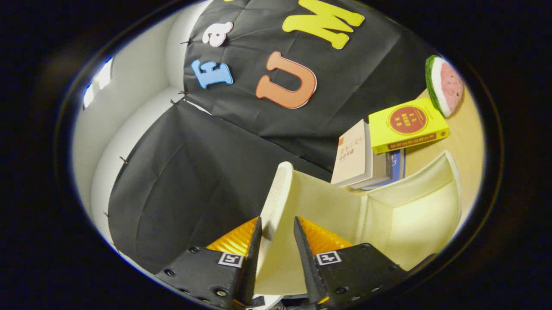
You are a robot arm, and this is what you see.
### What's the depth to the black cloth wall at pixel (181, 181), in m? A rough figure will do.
0.74 m.

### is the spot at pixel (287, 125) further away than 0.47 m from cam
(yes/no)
Yes.

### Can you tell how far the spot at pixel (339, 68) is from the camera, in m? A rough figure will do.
0.46 m.

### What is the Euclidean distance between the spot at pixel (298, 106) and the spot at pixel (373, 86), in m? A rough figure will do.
0.43 m.

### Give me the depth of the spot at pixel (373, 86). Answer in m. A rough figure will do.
0.45 m.

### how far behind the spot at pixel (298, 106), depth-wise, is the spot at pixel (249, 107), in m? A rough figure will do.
0.14 m.

